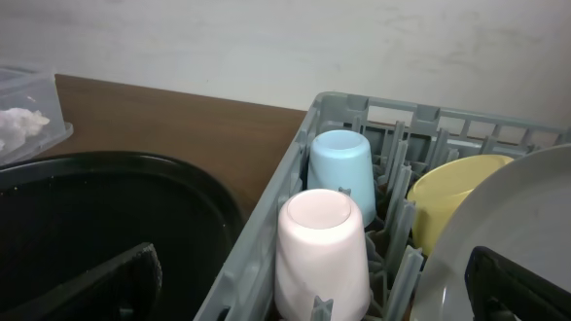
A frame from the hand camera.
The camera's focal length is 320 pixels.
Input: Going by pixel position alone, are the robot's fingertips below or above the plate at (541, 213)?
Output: below
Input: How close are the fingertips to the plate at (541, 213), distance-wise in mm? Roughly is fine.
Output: 174 millimetres
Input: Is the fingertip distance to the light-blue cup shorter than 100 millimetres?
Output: nope
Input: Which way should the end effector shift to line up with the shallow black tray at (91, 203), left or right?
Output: left
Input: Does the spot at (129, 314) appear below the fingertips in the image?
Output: yep
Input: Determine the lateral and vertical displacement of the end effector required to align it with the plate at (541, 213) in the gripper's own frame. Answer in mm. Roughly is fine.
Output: 143 millimetres right / 47 millimetres down
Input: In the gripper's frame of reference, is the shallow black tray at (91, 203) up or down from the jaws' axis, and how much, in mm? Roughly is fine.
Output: 134 millimetres down
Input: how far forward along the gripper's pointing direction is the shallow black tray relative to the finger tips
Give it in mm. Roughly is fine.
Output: 219 millimetres
